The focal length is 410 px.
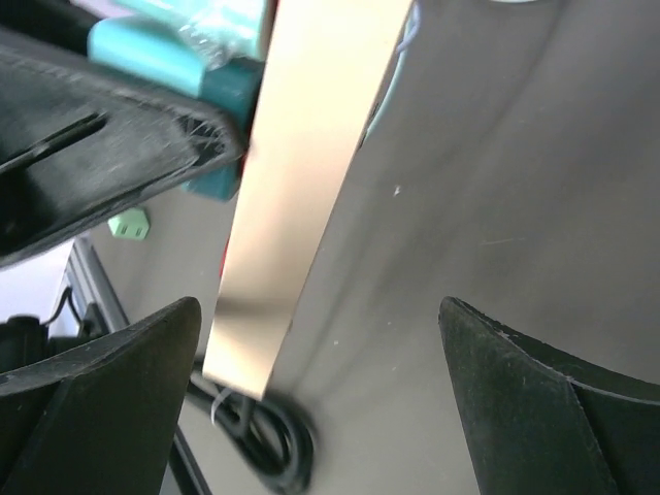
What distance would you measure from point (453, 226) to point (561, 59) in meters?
0.095

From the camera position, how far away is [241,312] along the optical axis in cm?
14.2

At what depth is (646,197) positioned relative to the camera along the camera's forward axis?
0.163 m

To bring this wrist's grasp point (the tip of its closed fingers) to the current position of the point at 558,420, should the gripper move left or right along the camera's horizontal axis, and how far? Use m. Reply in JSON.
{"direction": "right", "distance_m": 0.047}

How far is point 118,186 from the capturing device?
111 mm

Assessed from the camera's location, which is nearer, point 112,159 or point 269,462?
point 112,159

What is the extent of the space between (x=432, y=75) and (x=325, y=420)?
0.229 m

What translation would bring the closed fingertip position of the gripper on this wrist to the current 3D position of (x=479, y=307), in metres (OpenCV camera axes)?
(0.080, 0.009, 0.057)

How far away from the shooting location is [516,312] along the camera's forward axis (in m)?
0.192

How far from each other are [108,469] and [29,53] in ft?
0.319

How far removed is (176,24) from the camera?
0.096 meters

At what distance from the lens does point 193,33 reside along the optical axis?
0.095m

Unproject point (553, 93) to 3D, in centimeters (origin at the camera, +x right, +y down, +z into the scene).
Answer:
(10.8, -7.6, 19.3)

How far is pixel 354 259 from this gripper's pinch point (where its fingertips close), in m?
0.122

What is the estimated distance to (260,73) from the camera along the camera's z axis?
0.331ft

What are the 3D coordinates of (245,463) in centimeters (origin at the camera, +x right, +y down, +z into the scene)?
(-6.4, 16.2, 30.5)

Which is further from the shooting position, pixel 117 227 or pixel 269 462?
pixel 117 227

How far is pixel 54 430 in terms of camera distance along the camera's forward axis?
69mm

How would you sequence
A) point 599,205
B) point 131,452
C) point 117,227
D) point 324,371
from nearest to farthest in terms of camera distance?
point 131,452 < point 599,205 < point 324,371 < point 117,227

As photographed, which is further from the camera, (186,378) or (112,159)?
(186,378)

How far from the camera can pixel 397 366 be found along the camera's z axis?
9.25 inches

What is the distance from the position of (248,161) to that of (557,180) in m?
0.151

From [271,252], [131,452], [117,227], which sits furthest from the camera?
[117,227]

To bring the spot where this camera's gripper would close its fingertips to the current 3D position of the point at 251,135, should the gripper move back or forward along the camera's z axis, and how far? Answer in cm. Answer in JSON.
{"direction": "back", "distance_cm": 4.2}

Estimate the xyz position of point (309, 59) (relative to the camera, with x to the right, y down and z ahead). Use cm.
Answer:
(-0.5, -4.3, 9.1)

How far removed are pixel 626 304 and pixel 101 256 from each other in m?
0.689

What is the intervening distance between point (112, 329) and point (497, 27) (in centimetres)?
56.1
